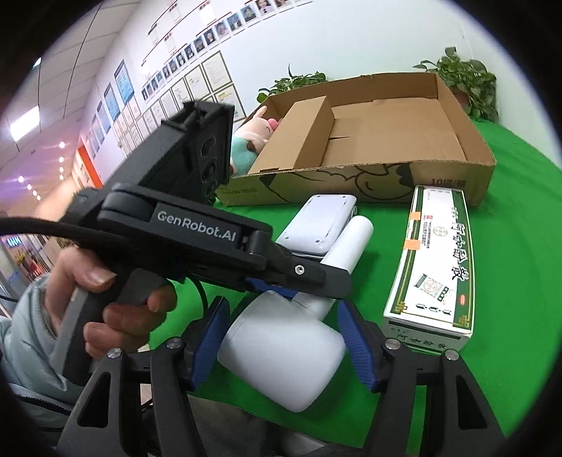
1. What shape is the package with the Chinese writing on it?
It is a long rectangular box.
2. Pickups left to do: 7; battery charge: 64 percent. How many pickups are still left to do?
7 pickups
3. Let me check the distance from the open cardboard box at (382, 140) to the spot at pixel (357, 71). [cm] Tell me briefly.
Roughly 97.3 cm.
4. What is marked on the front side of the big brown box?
It has a dark printed line drawing with curved outlines.
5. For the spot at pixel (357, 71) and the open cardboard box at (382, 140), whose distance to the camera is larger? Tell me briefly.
Probably the spot at pixel (357, 71).
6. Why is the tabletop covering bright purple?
It isn't purple; it's green.
